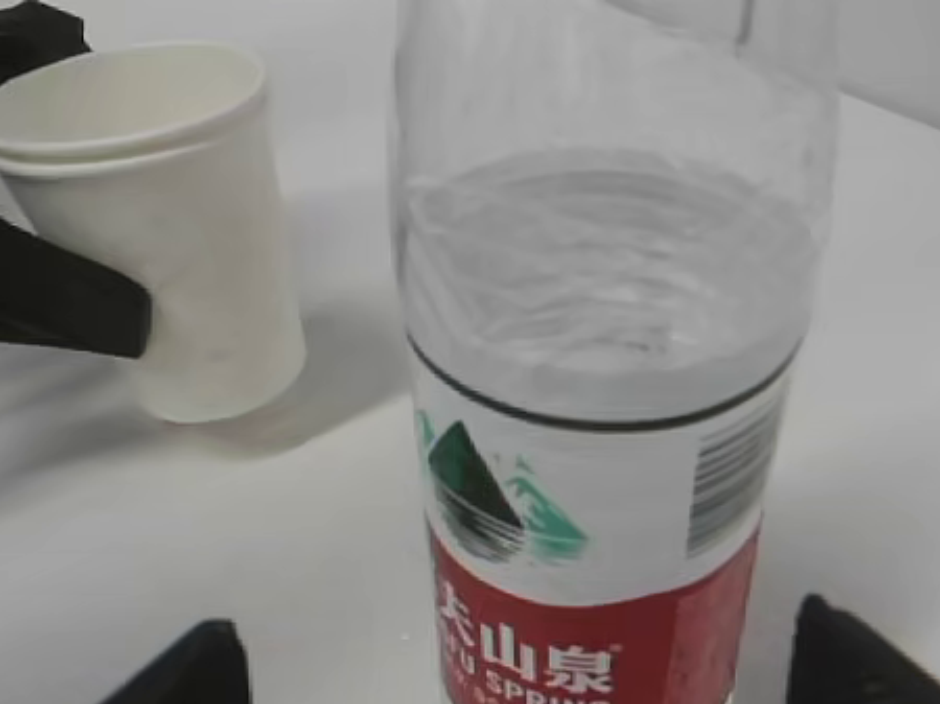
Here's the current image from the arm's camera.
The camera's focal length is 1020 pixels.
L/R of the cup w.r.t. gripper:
left
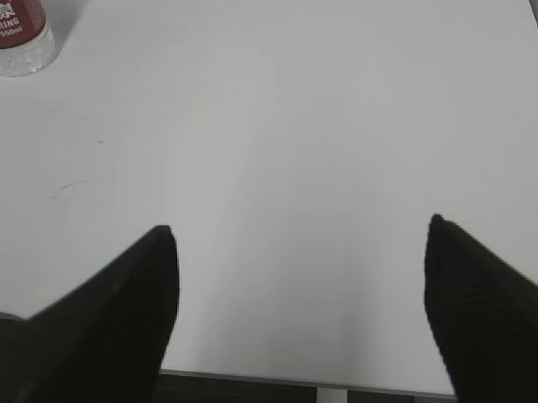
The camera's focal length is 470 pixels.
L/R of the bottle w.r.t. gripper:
left
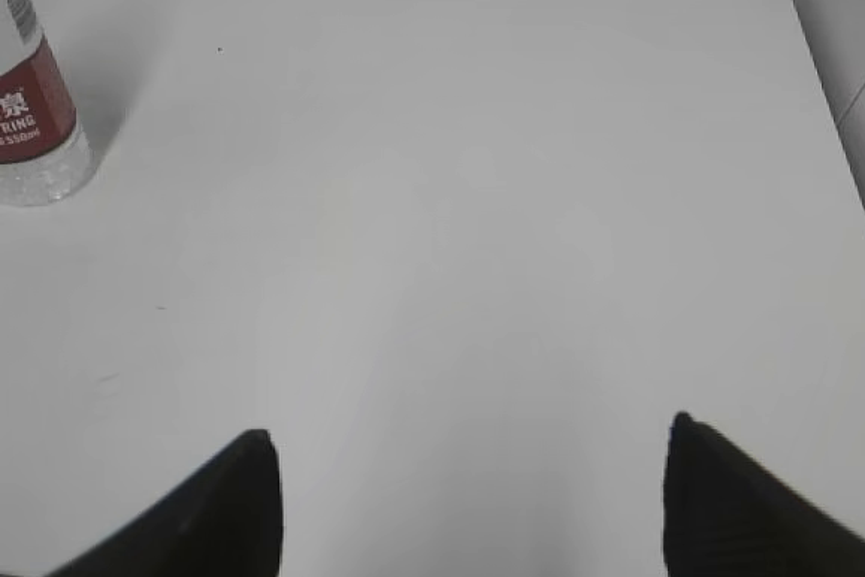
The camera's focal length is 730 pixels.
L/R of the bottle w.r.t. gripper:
left
